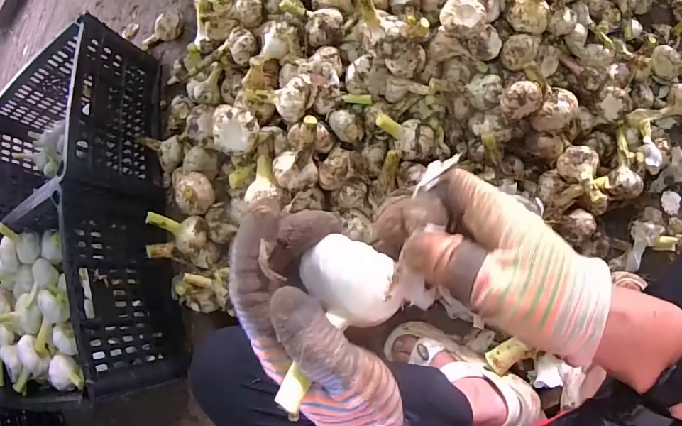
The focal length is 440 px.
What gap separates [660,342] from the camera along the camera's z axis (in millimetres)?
176

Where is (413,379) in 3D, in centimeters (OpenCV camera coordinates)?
(8.6, 21.8, 54.0)

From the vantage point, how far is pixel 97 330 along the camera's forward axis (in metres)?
0.53

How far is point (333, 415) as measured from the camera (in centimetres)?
20.2

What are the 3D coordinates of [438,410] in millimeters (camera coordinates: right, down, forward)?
(106, 243, 489)

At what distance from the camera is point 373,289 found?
0.21m

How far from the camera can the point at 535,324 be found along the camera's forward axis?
0.18m

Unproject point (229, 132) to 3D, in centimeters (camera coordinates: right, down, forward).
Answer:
(-15.1, -10.3, 55.8)

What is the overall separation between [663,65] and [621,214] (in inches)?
10.66

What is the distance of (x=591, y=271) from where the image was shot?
0.19 meters

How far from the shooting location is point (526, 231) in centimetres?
19.4

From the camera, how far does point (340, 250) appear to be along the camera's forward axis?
220 mm

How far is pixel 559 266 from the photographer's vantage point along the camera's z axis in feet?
0.61
